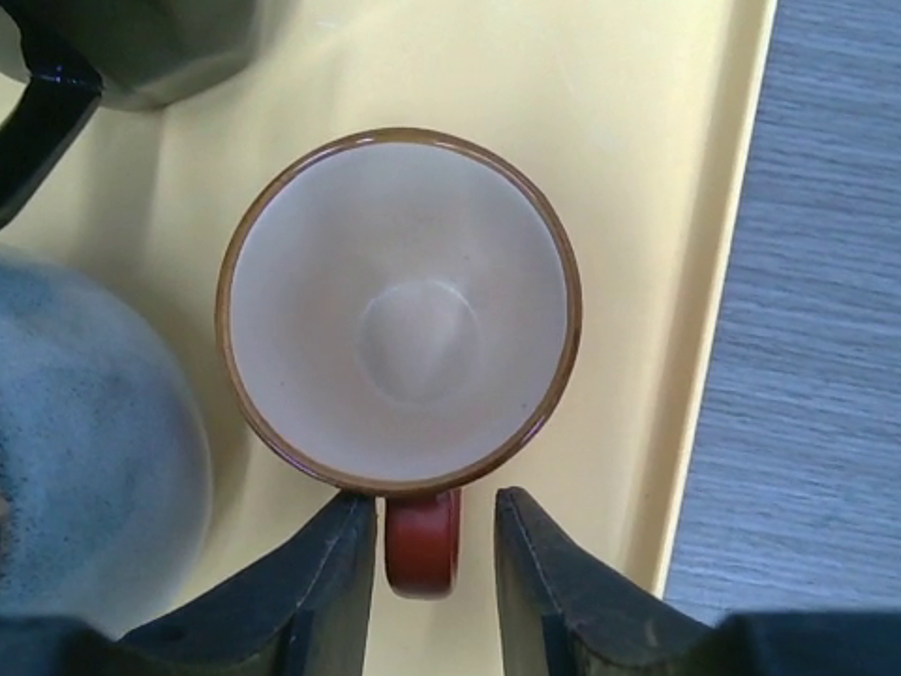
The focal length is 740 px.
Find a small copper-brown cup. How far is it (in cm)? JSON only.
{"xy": [400, 310], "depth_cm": 14.1}
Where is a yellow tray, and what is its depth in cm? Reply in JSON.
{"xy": [644, 179], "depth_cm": 17.8}
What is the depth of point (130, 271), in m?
0.18
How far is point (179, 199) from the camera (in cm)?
18.4
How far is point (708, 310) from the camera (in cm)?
17.2
